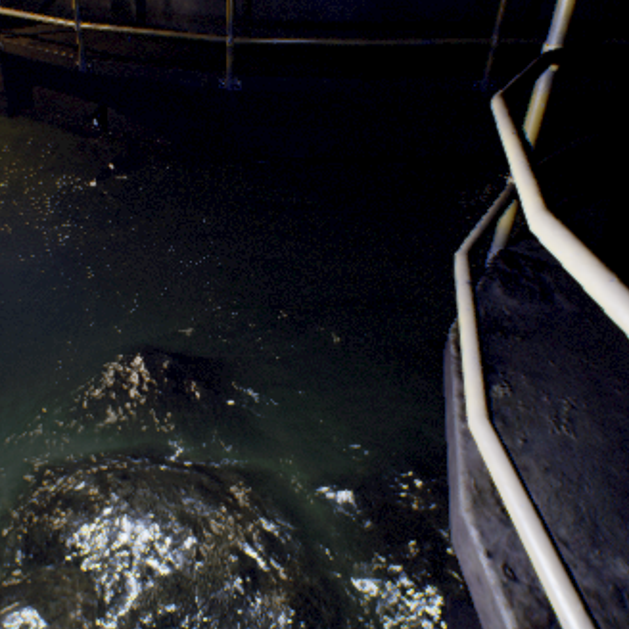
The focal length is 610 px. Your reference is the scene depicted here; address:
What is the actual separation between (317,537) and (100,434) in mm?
992

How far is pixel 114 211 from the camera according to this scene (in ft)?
15.0

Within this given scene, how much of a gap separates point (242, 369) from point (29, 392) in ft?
3.56

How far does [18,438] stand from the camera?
102 inches

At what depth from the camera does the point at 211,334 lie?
3.40 metres

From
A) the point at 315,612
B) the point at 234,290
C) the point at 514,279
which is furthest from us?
the point at 234,290

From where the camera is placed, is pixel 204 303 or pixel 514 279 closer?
pixel 514 279

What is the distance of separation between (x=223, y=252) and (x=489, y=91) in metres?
2.34

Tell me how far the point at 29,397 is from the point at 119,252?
1.46 meters

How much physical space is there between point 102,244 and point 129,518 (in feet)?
8.48

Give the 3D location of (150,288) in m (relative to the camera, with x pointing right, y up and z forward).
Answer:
(-1.05, 0.17, 3.78)

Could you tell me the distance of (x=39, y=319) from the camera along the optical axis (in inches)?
134

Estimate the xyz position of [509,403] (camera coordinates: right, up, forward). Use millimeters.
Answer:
(497, -226, 1789)

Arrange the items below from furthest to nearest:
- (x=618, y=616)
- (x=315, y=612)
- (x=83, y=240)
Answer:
(x=83, y=240) → (x=315, y=612) → (x=618, y=616)

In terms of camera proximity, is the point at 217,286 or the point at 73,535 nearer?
the point at 73,535

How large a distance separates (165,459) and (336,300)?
148 cm

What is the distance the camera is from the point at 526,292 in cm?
226

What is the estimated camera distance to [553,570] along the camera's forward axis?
1.07 metres

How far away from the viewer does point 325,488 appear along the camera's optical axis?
8.27ft

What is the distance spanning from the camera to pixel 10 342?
10.6 feet

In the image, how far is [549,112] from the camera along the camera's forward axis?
5027 mm

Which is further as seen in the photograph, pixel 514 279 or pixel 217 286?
pixel 217 286

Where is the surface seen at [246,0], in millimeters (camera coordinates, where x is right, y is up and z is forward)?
(-631, 2871, 5337)
